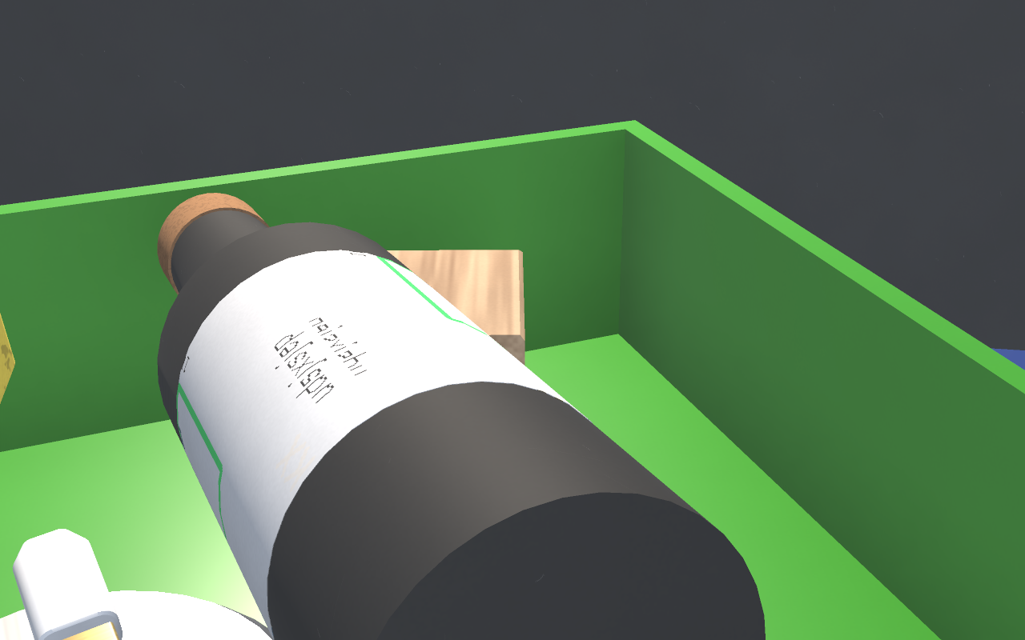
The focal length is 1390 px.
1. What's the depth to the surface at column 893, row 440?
32.9 centimetres
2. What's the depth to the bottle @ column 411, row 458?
18.7 centimetres
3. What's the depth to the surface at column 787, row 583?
34.4 centimetres
